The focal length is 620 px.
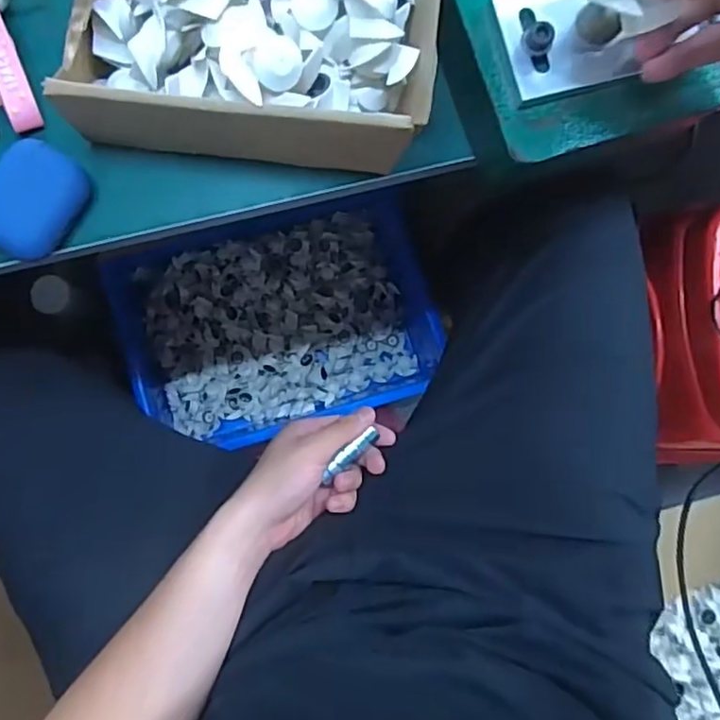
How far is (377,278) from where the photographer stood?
3.479 feet

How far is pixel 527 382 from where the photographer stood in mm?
530

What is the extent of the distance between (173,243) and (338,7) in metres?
0.739

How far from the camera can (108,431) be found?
55.6 cm

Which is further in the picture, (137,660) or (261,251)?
(261,251)

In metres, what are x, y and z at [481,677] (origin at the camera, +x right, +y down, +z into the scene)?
(0.068, 0.186, 0.396)

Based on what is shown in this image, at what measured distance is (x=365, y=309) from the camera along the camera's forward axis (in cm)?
105.4

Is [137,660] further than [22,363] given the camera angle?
No

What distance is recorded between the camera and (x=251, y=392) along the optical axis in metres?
1.009

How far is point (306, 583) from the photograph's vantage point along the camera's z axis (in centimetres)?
48.1

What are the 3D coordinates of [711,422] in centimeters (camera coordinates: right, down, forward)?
(36.3, 6.1, 71.7)

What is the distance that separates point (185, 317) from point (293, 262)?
0.201m

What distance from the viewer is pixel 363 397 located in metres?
1.071

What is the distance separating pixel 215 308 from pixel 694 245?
64.7 centimetres

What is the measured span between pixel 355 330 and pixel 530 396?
1.797ft

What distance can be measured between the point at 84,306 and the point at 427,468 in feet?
2.102

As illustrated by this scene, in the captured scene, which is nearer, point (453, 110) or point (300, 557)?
point (453, 110)

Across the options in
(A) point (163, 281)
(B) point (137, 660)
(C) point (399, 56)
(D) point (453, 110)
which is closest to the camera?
(C) point (399, 56)

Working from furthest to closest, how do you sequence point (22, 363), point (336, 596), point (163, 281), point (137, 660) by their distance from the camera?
point (163, 281) > point (22, 363) > point (336, 596) > point (137, 660)

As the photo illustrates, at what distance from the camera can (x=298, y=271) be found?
1.022 metres

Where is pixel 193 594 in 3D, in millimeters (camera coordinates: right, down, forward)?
(-121, 164, 439)

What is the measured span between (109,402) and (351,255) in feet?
1.889

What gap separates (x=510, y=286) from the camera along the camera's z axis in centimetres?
55.5
